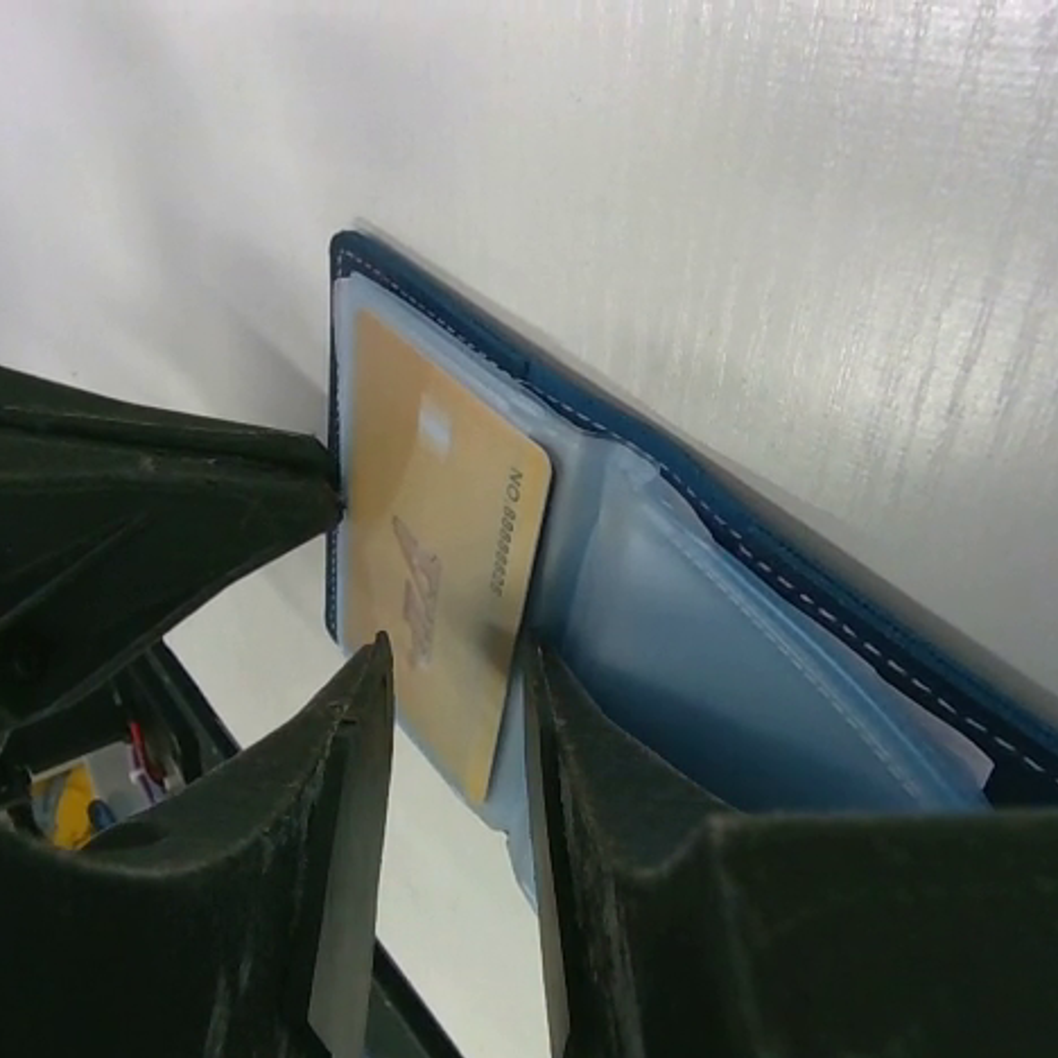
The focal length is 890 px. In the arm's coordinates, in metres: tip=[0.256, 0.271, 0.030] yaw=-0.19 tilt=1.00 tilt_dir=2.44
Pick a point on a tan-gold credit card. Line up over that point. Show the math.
Tan-gold credit card: at (446, 480)
Going straight down, the gripper lands at: (489, 652)
Offset right in the image ≈ -0.011 m
Offset up in the image ≈ 0.029 m
Image right, in the arm's axes = (cos(yaw), sin(yaw)) = (cos(-0.19), sin(-0.19)) = (0.982, -0.189)
Image up, in the arm's axes = (-sin(yaw), cos(yaw)) = (0.189, 0.982)
Move = offset right · image right + offset up · image up = -0.011 · (0.982, -0.189) + 0.029 · (0.189, 0.982) = (-0.005, 0.031) m
Target = tip + move = (0.256, 0.271) + (-0.005, 0.031) = (0.251, 0.302) m
Length of the move = √((-0.005)² + 0.031²) = 0.031 m
Lined up before the move (within 0.02 m)? 0.031 ≥ 0.02, so no
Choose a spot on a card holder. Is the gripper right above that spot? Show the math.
Card holder: at (767, 679)
Going straight down, the gripper lands at: (489, 652)
Offset right in the image ≈ 0.055 m
Offset up in the image ≈ 0.024 m (measured in the arm's xy plane; from this camera angle, the point appears below the landing spot)
Image right, in the arm's axes = (cos(yaw), sin(yaw)) = (cos(-0.19), sin(-0.19)) = (0.982, -0.189)
Image up, in the arm's axes = (-sin(yaw), cos(yaw)) = (0.189, 0.982)
Move = offset right · image right + offset up · image up = 0.055 · (0.982, -0.189) + 0.024 · (0.189, 0.982) = (0.059, 0.013) m
Target = tip + move = (0.256, 0.271) + (0.059, 0.013) = (0.315, 0.284) m
Length of the move = √(0.059² + 0.013²) = 0.060 m
Lined up (within 0.02 m)? 0.060 ≥ 0.02, so no
